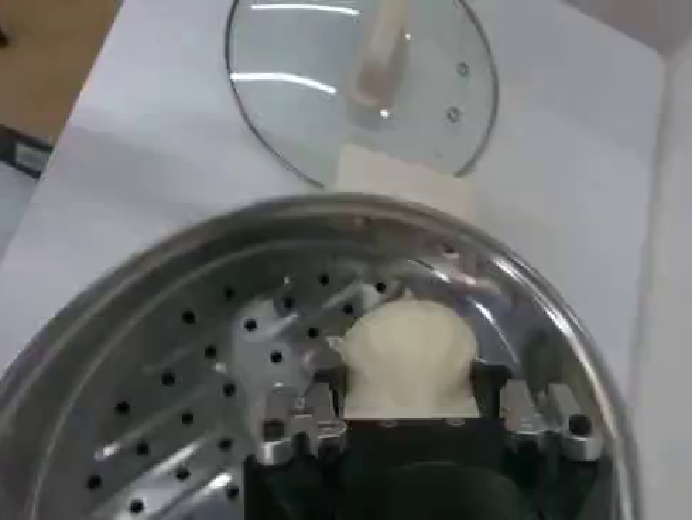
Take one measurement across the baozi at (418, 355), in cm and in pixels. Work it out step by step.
Actual span ~ 5.6 cm
Endpoints: (344, 357), (476, 355)
Span in pixels = sqrt((476 - 344)**2 + (357 - 355)**2) = 132 px
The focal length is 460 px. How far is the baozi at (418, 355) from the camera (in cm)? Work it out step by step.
Depth = focal length * actual span / span in pixels = 460 * 5.6 / 132 = 19.5 cm
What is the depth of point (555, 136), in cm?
52.9
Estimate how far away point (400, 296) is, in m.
0.28
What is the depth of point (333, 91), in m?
0.46
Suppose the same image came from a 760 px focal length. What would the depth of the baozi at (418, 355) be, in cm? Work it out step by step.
Depth = focal length * actual span / span in pixels = 760 * 5.6 / 132 = 32.2 cm
